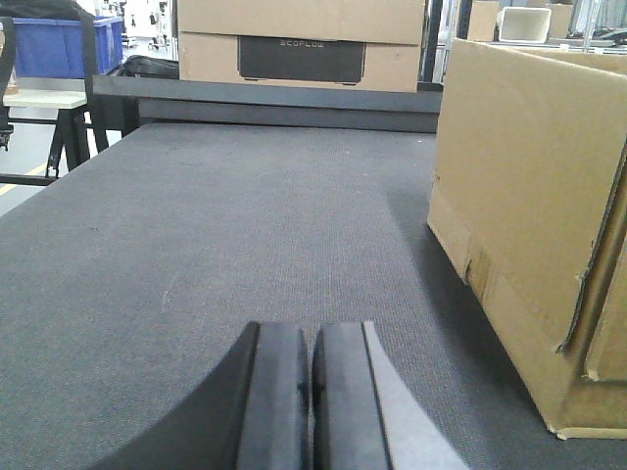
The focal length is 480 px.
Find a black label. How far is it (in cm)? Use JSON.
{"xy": [303, 44], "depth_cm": 91.1}
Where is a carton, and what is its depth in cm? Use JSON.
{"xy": [533, 206], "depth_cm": 29.5}
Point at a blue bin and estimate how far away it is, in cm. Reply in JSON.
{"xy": [72, 48], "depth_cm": 132.0}
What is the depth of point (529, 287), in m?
0.30
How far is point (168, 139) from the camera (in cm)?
84.6
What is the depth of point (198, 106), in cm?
94.1
